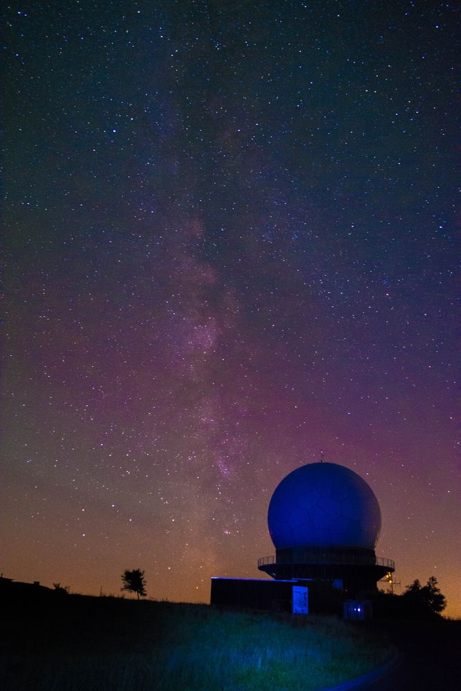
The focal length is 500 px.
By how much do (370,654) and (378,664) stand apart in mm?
1140

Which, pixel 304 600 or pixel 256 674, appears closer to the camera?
pixel 256 674

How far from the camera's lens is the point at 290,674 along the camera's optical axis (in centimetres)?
1026

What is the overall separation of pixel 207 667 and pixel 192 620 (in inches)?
315

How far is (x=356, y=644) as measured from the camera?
15.9 meters

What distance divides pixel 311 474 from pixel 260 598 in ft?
51.4

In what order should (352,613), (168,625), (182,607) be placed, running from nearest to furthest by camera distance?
(168,625) → (182,607) → (352,613)

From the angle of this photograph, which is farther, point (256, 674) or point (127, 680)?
point (256, 674)

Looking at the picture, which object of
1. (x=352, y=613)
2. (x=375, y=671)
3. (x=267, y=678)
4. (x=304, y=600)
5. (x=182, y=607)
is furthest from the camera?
(x=352, y=613)

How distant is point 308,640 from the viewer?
618 inches

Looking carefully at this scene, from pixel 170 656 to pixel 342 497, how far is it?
1505 inches

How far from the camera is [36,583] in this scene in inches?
832

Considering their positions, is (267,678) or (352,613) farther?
(352,613)

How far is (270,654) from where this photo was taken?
12.2 m

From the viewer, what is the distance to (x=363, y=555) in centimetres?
4516

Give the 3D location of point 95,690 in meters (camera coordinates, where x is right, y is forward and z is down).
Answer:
(-1.92, 7.09, 4.88)

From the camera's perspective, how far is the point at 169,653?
1072 centimetres

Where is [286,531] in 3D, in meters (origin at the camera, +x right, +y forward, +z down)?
(5.20, 46.53, 17.24)

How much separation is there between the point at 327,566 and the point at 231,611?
23.8 meters

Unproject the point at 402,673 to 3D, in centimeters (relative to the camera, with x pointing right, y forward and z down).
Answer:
(410, 1194, 782)

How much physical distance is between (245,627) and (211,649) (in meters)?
5.84

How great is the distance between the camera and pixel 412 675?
11648mm

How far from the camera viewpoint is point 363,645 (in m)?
15.9
